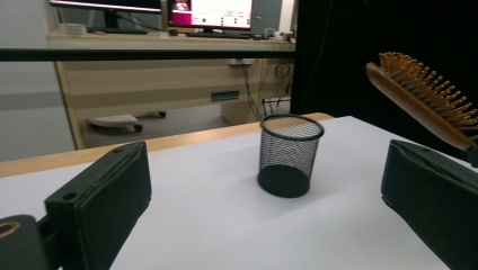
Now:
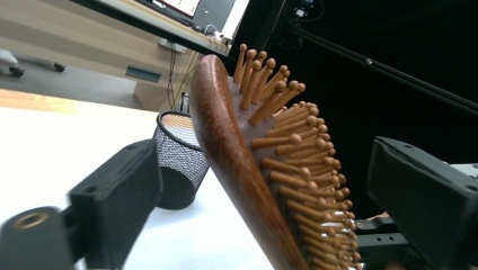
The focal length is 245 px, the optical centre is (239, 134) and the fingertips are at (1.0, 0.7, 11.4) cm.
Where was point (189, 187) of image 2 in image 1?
[302, 176]
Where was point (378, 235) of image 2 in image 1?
out of view
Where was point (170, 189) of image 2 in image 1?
[284, 181]
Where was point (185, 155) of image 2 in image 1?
[292, 149]
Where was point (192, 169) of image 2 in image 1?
[301, 159]
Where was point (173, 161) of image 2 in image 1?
[282, 157]
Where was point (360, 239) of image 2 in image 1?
out of view
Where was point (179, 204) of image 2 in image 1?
[297, 192]
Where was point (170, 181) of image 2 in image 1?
[282, 175]
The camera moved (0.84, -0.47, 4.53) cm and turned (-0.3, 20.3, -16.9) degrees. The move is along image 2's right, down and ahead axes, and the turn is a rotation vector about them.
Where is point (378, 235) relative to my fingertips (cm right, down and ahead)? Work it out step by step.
Same point in image 1: out of view, so can't triangulate
Depth by eye ≈ 19.0 cm
Right of the camera = (x − centre x) × depth / focal length = (378 − 239) × 19.0 / 245 = 10.8 cm
Down from the camera = (y − centre y) × depth / focal length = (235 − 134) × 19.0 / 245 = 7.8 cm
From the fingertips = (right, down, depth) − fingertips = (10.8, 7.8, 19.0) − (1.0, 0.7, 11.4) = (9.8, 7.1, 7.6) cm
Would the fingertips close on that exact spot? no
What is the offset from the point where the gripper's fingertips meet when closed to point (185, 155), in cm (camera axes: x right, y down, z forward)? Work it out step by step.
Same point in image 1: (292, 149)
Lens distortion: small
With the camera's turn undone = (292, 149) rotated by (0.3, -20.3, 16.9) degrees = (199, 149)
Shift in x = 199 − 185 = 14 px
Pixels from centre = 199 − 239 = -40 px
Depth = (focal length × move right − pixels from centre × move ahead) / shift = (245 × 0.84 − (-40) × 4.53) / 14 = (205.8 − (-181.2)) / 14 = 387 / 14 = 27.6 cm
Right of the camera = (x − centre x) × depth / focal length = (185 − 239) × 27.6 / 245 = -6.1 cm
Down from the camera = (y − centre y) × depth / focal length = (155 − 134) × 27.6 / 245 = 2.4 cm
From the fingertips = (right, down, depth) − fingertips = (-6.1, 2.4, 27.6) − (1.0, 0.7, 11.4) = (-7.1, 1.7, 16.2) cm
Would the fingertips close on that exact spot? no
